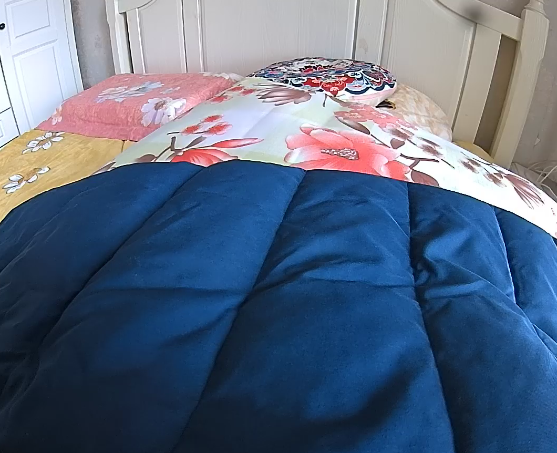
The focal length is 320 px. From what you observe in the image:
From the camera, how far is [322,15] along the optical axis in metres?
0.808

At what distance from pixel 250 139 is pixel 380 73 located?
610 millimetres

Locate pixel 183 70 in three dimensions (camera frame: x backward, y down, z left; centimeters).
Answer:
(-113.4, -62.7, 36.0)

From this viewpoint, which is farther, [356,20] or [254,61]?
[254,61]

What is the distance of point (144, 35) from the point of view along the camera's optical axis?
111.2 centimetres

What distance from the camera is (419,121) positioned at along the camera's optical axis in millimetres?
654

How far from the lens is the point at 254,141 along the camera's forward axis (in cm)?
20.2

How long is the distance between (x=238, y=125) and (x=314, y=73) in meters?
0.525

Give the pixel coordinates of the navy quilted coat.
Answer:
(266, 330)

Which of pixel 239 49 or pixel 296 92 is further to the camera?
pixel 239 49

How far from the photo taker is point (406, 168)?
0.182m

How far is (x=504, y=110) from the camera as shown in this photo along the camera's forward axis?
70.1 cm

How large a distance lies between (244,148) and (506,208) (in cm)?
17.3

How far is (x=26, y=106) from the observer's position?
1223 mm

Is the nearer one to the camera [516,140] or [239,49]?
[516,140]

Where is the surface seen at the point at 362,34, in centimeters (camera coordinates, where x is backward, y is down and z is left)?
(-79.4, -55.8, -24.0)

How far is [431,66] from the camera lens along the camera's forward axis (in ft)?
2.466

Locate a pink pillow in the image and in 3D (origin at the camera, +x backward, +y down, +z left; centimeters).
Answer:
[140,99], at (-81.8, -37.5, 38.1)

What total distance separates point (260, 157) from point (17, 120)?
1750 millimetres

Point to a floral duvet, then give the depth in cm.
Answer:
[345, 141], 20.0 cm
